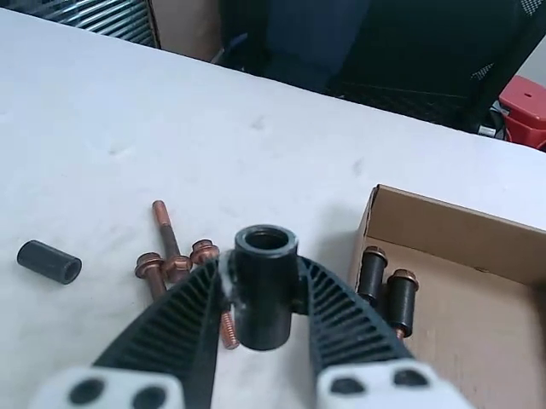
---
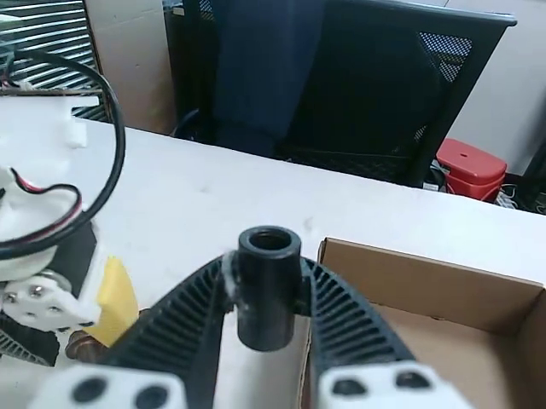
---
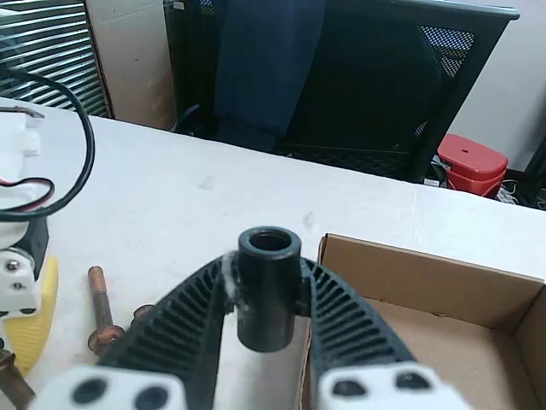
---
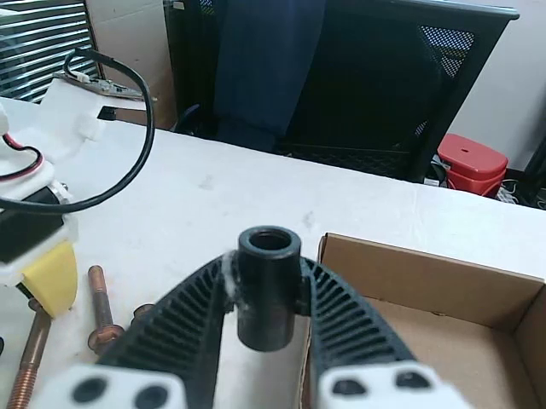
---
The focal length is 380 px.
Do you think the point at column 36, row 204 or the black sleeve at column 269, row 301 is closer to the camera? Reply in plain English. Pretty sure it's the black sleeve at column 269, row 301.
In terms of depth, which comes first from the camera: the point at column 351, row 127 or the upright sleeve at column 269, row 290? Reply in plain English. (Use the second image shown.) The upright sleeve at column 269, row 290 sits closer.
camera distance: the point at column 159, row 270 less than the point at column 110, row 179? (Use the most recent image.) Yes
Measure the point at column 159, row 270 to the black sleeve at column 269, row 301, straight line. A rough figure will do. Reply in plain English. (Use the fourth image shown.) Looks like 194 mm.
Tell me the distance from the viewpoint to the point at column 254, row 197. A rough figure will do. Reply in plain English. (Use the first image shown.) Depth: 340 mm.
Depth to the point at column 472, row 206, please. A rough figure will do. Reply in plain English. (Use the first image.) Close to 374 mm.
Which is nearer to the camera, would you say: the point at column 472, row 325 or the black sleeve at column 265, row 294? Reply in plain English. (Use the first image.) Looks like the black sleeve at column 265, row 294.
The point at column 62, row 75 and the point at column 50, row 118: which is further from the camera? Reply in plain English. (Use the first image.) The point at column 62, row 75 is farther.
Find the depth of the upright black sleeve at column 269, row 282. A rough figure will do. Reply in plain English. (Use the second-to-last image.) The depth is 115 mm.
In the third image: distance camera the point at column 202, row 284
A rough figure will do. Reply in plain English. 114 mm or so.
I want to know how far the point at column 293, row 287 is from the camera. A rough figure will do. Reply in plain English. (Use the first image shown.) Approximately 118 mm.
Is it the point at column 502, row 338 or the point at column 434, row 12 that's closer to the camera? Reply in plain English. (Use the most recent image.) Pretty sure it's the point at column 502, row 338.
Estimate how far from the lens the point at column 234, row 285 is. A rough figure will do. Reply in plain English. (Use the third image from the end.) Close to 117 mm.
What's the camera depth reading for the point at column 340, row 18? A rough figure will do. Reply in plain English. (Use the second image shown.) About 504 mm from the camera.
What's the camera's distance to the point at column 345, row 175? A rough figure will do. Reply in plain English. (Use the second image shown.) It's 474 mm away.
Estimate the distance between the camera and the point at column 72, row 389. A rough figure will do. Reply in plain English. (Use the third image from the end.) Maybe 71 mm.
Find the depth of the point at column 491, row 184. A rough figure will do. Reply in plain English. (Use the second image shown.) Around 1678 mm.
